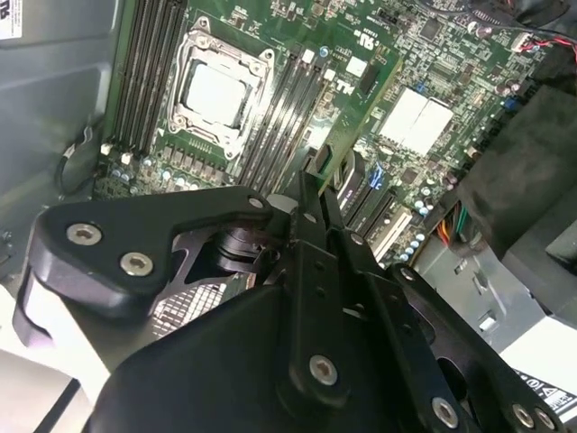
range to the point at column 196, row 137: 12.8 inches.
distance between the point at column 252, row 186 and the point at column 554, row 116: 9.3 inches.
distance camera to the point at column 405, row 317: 3.5 inches.
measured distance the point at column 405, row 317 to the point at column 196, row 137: 11.0 inches.
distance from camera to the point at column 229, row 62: 11.2 inches.
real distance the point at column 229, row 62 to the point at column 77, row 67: 4.4 inches.
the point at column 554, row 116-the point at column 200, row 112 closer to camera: The point at column 554, row 116.
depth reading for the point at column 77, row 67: 10.3 inches.
